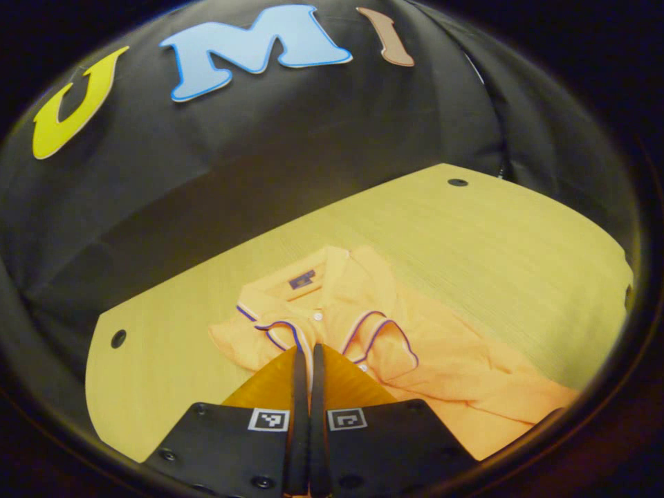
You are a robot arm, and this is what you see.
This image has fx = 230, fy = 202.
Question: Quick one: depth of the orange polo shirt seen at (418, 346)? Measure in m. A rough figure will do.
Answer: About 0.19 m

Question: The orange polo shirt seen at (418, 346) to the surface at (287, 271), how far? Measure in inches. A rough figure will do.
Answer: About 9 in

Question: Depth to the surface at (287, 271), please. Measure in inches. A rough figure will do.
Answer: About 13 in

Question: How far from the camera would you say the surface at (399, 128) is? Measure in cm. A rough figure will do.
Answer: About 53 cm

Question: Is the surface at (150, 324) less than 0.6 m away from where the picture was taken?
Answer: Yes

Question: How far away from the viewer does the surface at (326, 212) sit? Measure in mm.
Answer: About 515 mm

